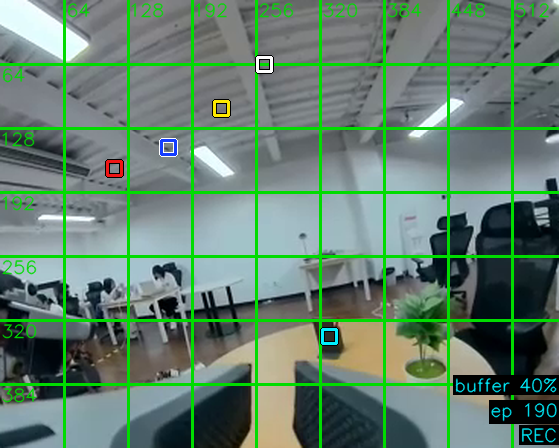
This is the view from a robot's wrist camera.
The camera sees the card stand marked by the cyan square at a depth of 2.5 feet.
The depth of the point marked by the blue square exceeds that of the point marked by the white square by 3.8 feet.
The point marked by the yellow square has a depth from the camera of 9.2 feet.
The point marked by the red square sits 11.3 feet from the camera.
